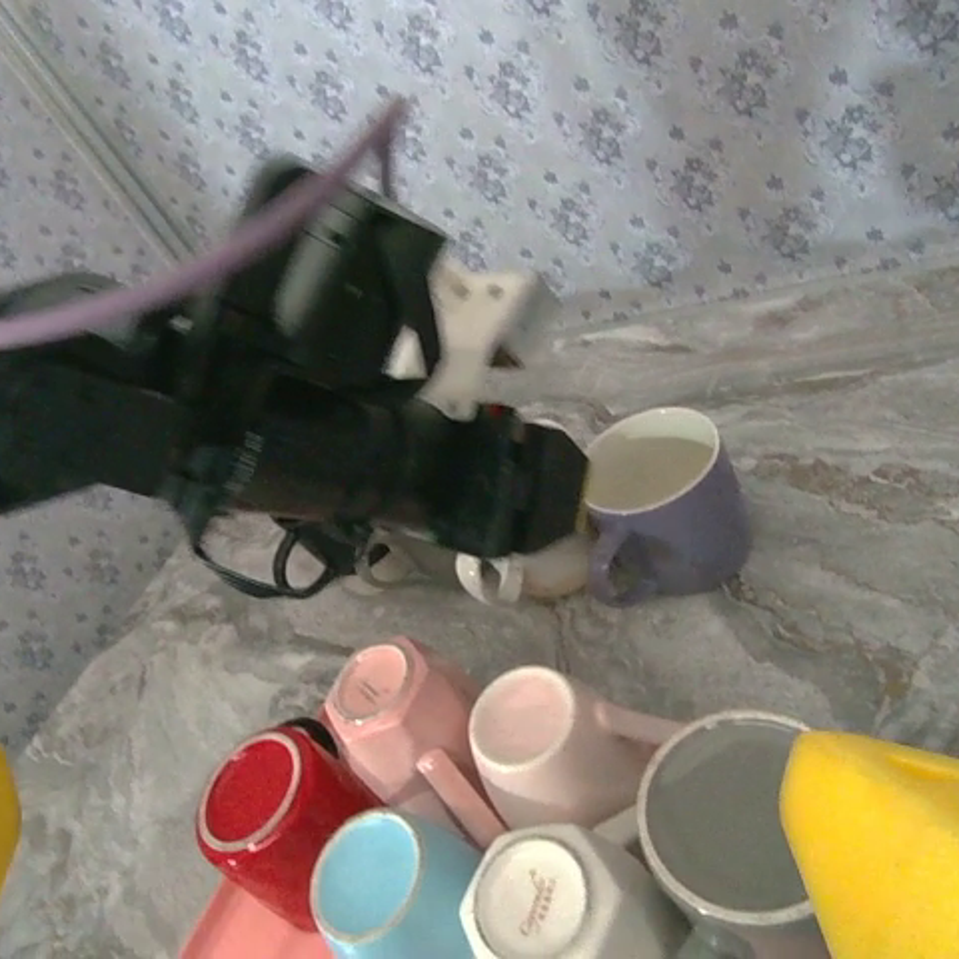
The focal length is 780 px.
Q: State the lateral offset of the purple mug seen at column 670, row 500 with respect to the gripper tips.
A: 15.1 centimetres right
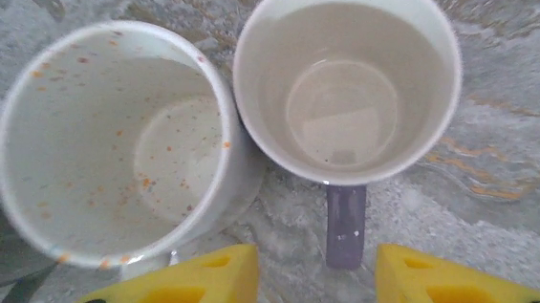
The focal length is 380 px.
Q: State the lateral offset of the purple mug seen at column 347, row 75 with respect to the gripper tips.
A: 1.9 centimetres right
